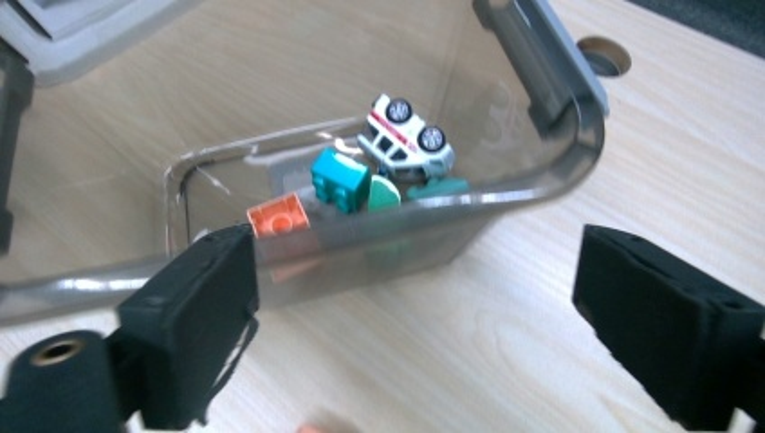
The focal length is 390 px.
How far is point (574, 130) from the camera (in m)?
0.145
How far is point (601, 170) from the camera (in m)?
0.290
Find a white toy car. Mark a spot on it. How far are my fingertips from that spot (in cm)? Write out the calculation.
Where the fingertips would meet: pixel (412, 239), depth ~ 11.2 cm
White toy car: pixel (406, 147), depth ~ 24.5 cm
Ahead = object depth - fingertip depth = 24.5 - 11.2 = 13.3 cm
Right of the fingertips ~ 0.7 cm
Down from the fingertips ~ -5.0 cm
Distance = sqrt(ahead**2 + right**2 + down**2) = sqrt(13.3**2 + 0.7**2 + (-5.0)**2) = 14.2 cm
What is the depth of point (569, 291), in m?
0.251
